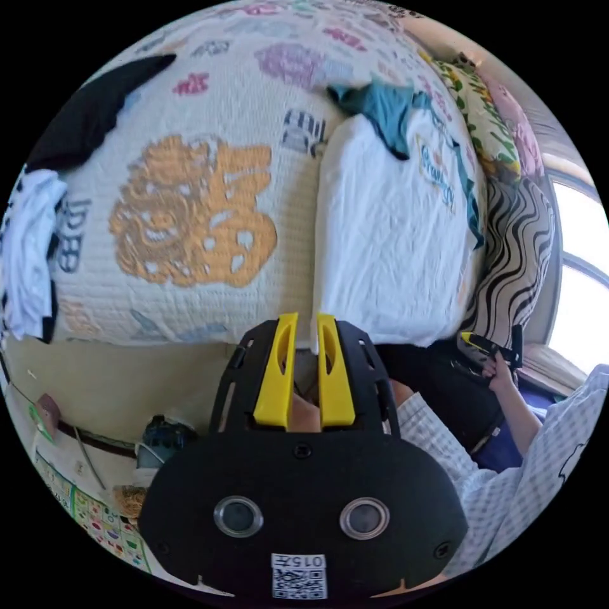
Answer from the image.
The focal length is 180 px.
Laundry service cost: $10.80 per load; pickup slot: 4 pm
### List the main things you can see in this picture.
Bed, clothes, pillows, gripper, person's arm, window

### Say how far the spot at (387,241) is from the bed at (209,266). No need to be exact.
around 28 cm

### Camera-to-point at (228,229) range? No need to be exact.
around 18 cm

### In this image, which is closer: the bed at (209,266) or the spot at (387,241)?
the bed

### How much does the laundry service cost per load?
$10.80 per load

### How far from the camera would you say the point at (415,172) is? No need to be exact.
around 26 cm

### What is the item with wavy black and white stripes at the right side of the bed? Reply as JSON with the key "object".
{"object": "pillow"}

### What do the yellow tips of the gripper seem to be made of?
Plastic

